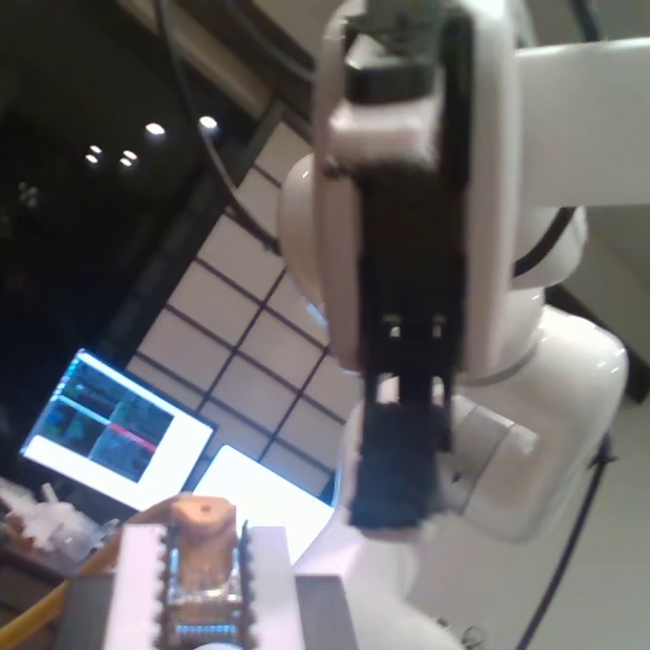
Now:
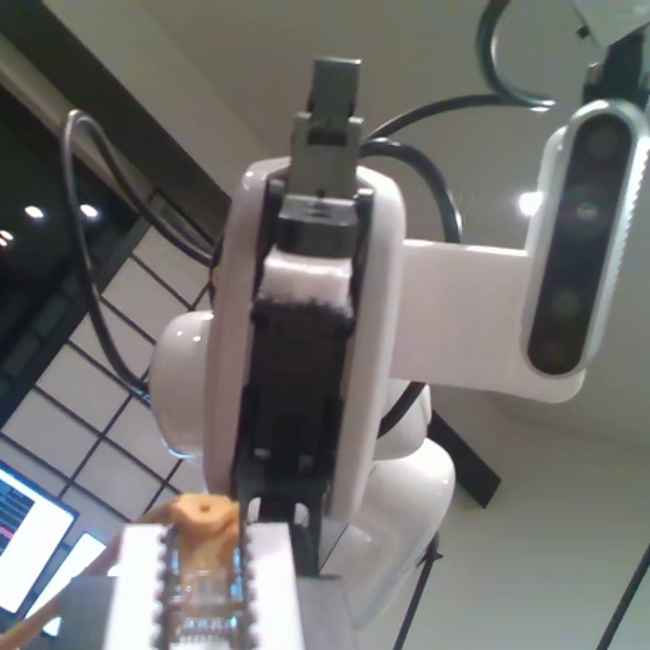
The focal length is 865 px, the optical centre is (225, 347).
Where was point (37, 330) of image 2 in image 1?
[166, 249]
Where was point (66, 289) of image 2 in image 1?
[191, 206]
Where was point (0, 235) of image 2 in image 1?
[124, 155]
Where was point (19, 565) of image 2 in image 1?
[164, 476]
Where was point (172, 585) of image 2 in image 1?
moved
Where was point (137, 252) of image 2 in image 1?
[259, 162]
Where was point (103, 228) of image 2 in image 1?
[223, 139]
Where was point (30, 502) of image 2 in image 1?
[170, 417]
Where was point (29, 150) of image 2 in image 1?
[145, 66]
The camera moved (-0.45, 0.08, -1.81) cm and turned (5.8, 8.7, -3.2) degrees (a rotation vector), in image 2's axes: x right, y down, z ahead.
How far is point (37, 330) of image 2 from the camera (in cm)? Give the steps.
Match in image 1: (166, 249)
Lens distortion: small
With the camera's turn undone = (166, 249) rotated by (-5.8, -8.7, 3.2) degrees = (36, 329)
Disparity in x = 36 - 37 = -1 px, too small to triangulate
Estimated depth: about 261.6 cm
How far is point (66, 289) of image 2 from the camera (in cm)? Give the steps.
Match in image 1: (191, 206)
Lens distortion: small
With the camera's turn undone = (191, 206) rotated by (-5.8, -8.7, 3.2) degrees = (64, 288)
Disparity in x = 64 - 66 = -2 px, too small to triangulate
Estimated depth: about 268.7 cm
